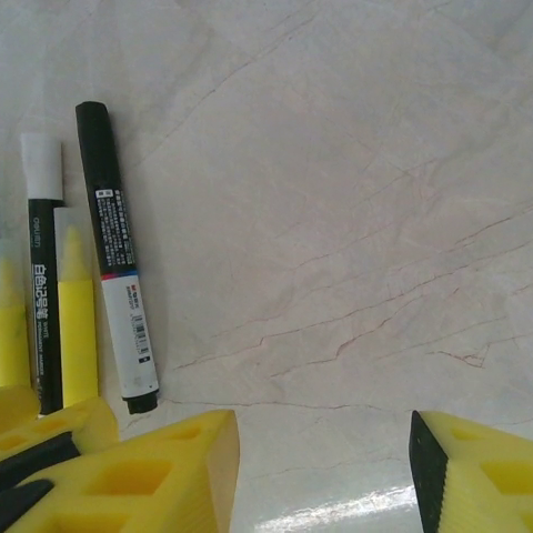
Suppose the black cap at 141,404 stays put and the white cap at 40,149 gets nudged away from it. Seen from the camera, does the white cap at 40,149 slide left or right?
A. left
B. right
A

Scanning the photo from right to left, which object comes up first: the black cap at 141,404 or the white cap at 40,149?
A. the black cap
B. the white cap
A

